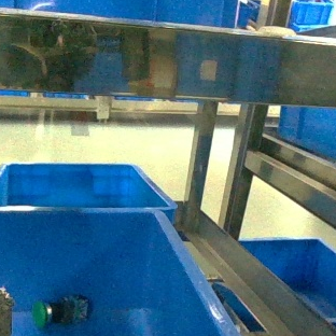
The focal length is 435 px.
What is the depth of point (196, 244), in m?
1.044
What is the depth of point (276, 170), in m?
0.902
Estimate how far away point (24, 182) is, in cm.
103.0
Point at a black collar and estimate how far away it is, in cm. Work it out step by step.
Pixel: (59, 311)
Edge pixels: (32, 317), (89, 306)
Apparent span = √((89 - 32)² + (317 - 306)²) = 58 px
True span ≈ 8.3 cm
Distance from the camera = focal length × true span / apparent span = 435 × 8.3 / 58 = 62.3 cm
